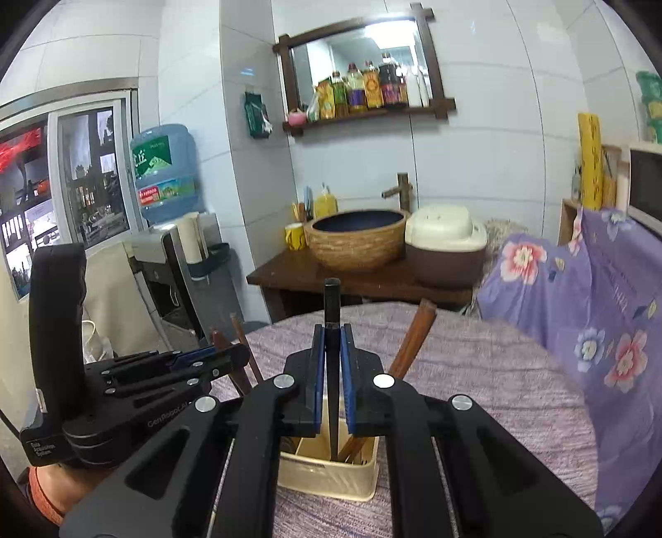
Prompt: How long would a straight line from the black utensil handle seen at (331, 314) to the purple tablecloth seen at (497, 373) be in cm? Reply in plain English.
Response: Straight-line distance, the black utensil handle seen at (331, 314) to the purple tablecloth seen at (497, 373): 40.2 cm.

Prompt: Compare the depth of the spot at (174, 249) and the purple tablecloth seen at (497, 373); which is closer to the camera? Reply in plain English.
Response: Between the spot at (174, 249) and the purple tablecloth seen at (497, 373), the one more in the foreground is the purple tablecloth seen at (497, 373).

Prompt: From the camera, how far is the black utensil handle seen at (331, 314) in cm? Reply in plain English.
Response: Along the camera's viewing axis, the black utensil handle seen at (331, 314) is 12.4 cm out.

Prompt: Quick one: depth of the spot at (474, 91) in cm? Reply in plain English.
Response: From the viewpoint of this photo, the spot at (474, 91) is 72.2 cm away.

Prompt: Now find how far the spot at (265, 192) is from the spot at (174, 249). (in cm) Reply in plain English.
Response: Measured in 3D, the distance from the spot at (174, 249) to the spot at (265, 192) is 45.0 cm.

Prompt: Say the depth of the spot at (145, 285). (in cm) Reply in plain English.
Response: The spot at (145, 285) has a depth from the camera of 95.2 cm.

